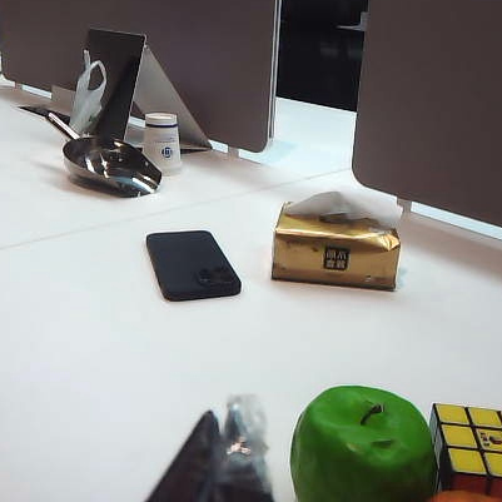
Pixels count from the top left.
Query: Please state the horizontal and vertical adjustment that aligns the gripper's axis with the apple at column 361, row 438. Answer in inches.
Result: Shift 1.9 in right and 6.9 in down.
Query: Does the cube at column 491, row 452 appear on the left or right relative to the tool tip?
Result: Easy: right.
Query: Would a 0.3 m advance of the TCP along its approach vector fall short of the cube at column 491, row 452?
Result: no
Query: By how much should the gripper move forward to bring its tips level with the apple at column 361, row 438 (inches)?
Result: Something like 4.9 in.
